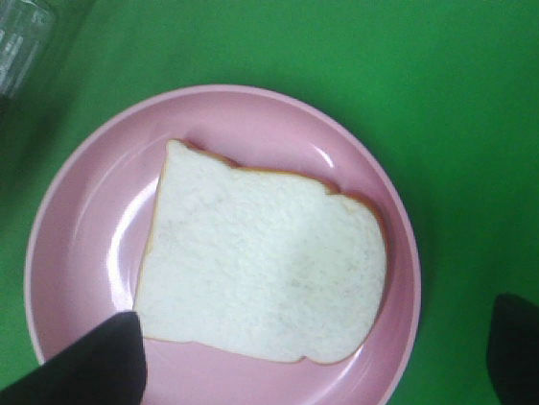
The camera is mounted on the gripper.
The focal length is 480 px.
Q1. How much reach is still needed along the approach axis to get level with the slice at (264, 264)? No need to be exact.
A1. 5 inches more.

Q2. Which side would I find the slice at (264, 264) on relative to my fingers, left or right?
A2. It's left for the slice at (264, 264).

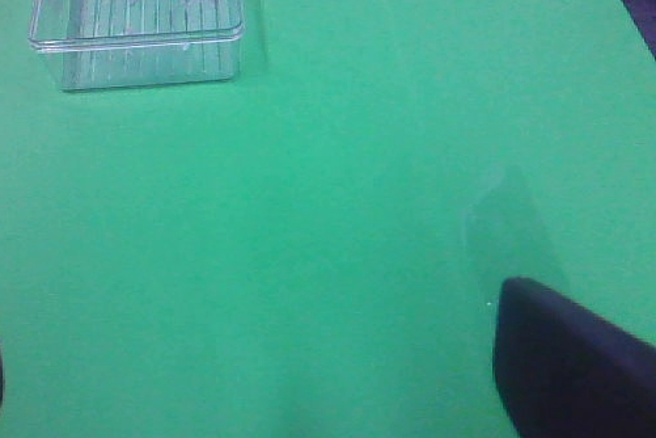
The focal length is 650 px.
Q3. How much reach is still needed along the approach axis to get level with the tray at (139, 49)? No need to be exact.
A3. 12 inches more.

Q4. Which side would I find the tray at (139, 49) on relative to my fingers, left or right?
A4. It's left for the tray at (139, 49).

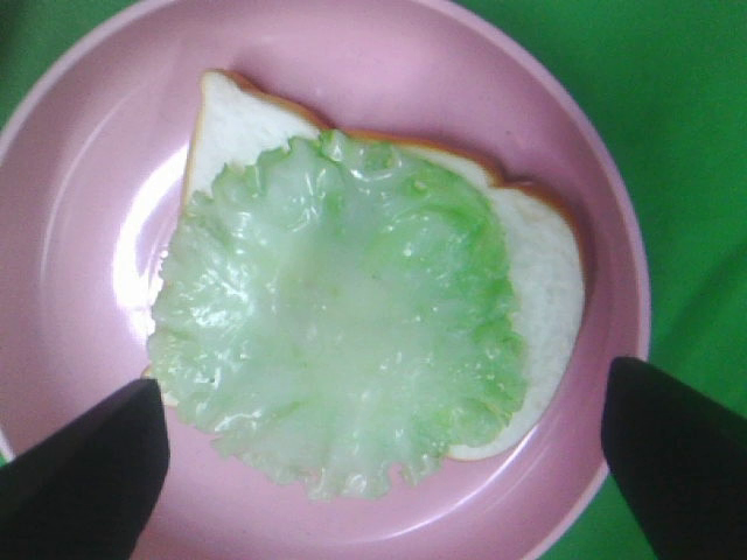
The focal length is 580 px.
Q5. How much reach is still needed along the approach axis to get level with the lettuce at (339, 326)? No need to be exact.
A5. 2 inches more.

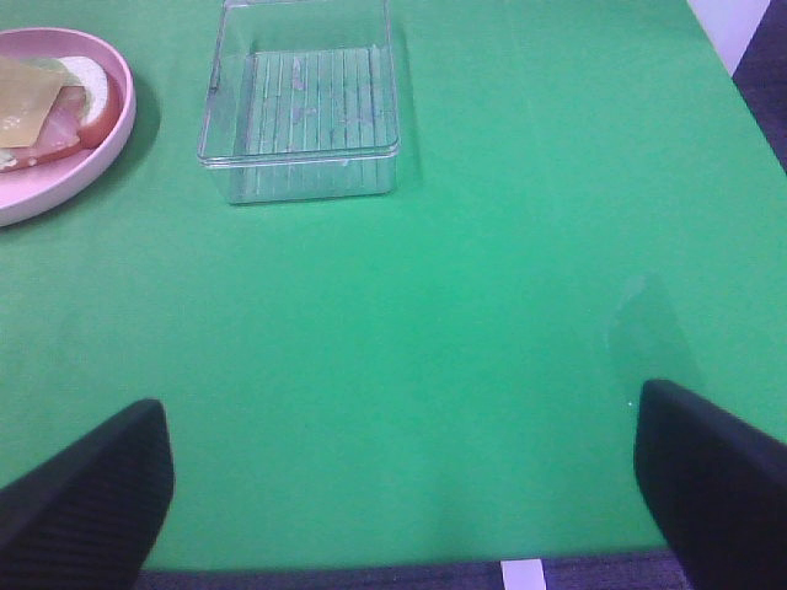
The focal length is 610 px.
Q6. How much reach is still needed along the approach axis to get level with the tray at (301, 171)? No need to be exact.
A6. 12 inches more.

